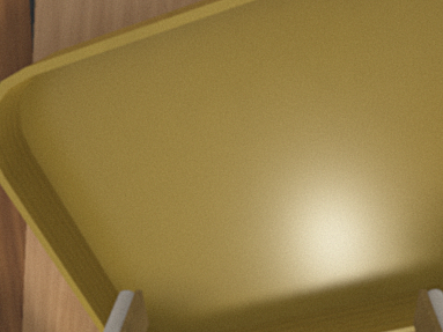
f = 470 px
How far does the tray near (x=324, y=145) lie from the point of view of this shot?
233 millimeters

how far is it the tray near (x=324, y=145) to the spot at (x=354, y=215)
46 millimeters

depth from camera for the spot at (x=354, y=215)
249 millimeters

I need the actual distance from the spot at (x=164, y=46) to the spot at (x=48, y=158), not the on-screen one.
88 millimeters

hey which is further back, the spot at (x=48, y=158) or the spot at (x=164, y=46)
The spot at (x=48, y=158)

